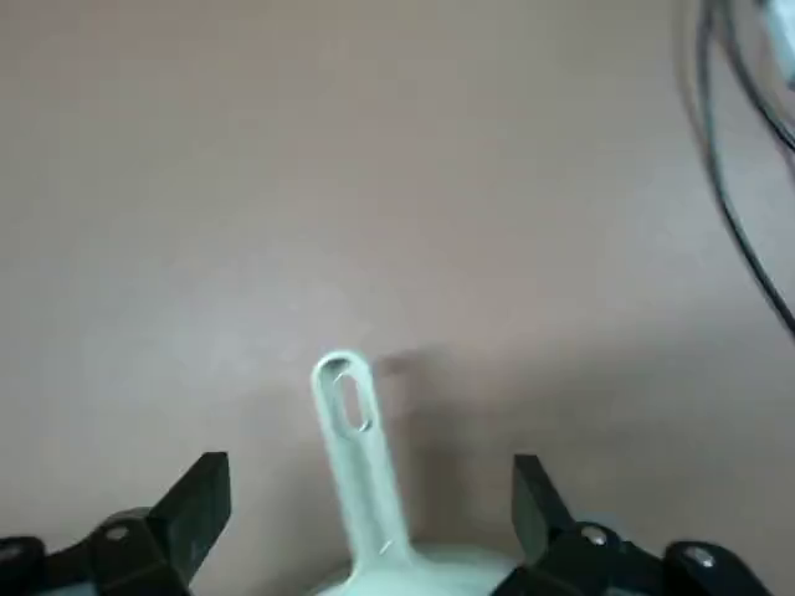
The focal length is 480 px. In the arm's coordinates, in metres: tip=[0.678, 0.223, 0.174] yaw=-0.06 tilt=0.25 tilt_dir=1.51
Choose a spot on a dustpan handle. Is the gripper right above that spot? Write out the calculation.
Dustpan handle: pixel (360, 458)
Where the gripper would land: (392, 408)
Offset right in the picture ≈ -0.017 m
Offset up in the picture ≈ -0.026 m
Picture right, in the arm's axes = (cos(yaw), sin(yaw)) = (cos(-0.06), sin(-0.06)) = (0.998, -0.060)
Picture up, in the arm's axes = (-sin(yaw), cos(yaw)) = (0.060, 0.998)
Move = offset right · picture right + offset up · picture up = -0.017 · (0.998, -0.060) + (-0.026) · (0.060, 0.998) = (-0.019, -0.025) m
Target = tip + move = (0.678, 0.223) + (-0.019, -0.025) = (0.659, 0.198) m
Distance to move = √((-0.019)² + (-0.025)²) = 0.031 m
Lined up (within 0.02 m)? 0.031 ≥ 0.02, so no
